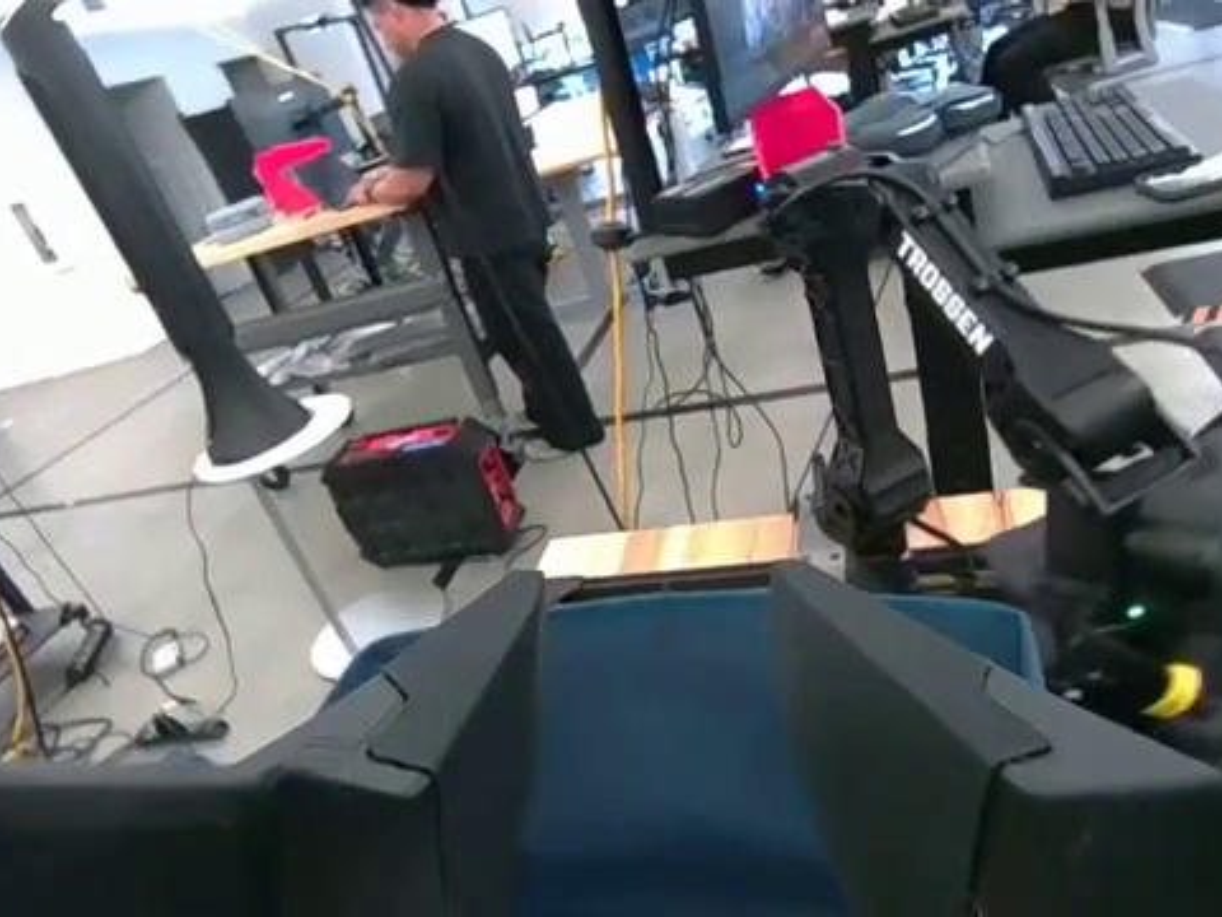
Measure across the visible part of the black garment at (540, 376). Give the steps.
Physical size ≈ 73.5 cm
Edge pixels: (501, 252), (564, 449)
Size in the image = √((564 − 501)² + (449 − 252)²) = 207 px
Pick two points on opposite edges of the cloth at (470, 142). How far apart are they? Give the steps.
Physical size ≈ 40.1 cm
Edge pixels: (396, 164), (524, 128)
Size in the image = √((524 − 396)² + (164 − 128)²) = 133 px
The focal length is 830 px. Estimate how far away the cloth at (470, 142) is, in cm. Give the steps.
Distance from the camera = focal length × physical size / size in the image = 830 × 40.1 / 133 = 250.2 cm
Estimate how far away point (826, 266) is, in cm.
63.1
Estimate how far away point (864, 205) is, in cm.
57.7
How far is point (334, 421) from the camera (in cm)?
199.5
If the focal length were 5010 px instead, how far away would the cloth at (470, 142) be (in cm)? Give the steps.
Distance from the camera = focal length × physical size / size in the image = 5010 × 40.1 / 133 = 1510.5 cm
